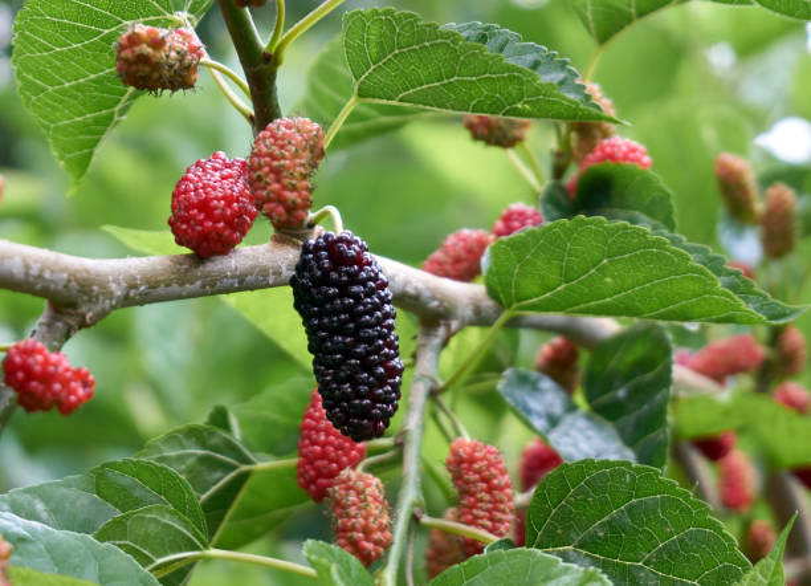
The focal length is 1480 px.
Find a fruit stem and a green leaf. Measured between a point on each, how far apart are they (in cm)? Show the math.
Fruit stem: pixel (232, 558), depth ≈ 19.4 cm
Green leaf: pixel (615, 277), depth ≈ 20.6 cm
Gap across the image ≈ 6.4 cm
Depth gap = 20.6 − 19.4 = 1.2 cm
Distance = √(gap across the image² + depth gap²) = √(6.4² + 1.2²) = 6.5 cm
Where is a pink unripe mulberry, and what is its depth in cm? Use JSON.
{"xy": [481, 489], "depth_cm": 20.6}
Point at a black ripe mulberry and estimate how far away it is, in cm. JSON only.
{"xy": [349, 333], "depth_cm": 18.7}
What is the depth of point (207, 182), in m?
0.195
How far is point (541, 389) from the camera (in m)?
0.237
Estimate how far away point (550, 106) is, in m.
0.199
